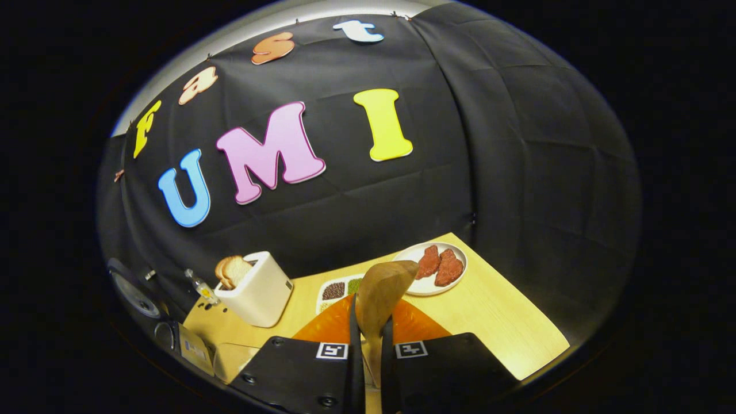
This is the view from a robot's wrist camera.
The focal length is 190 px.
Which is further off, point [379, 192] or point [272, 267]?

point [379, 192]

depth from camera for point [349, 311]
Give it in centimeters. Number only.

9.8

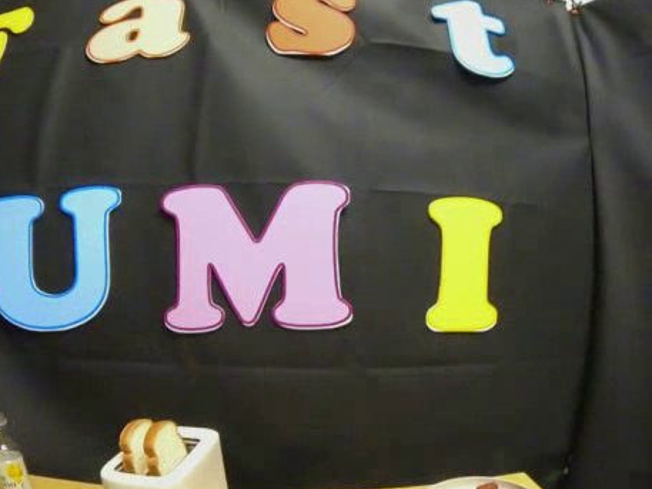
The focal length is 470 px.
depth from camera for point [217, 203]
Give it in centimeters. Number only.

83.5

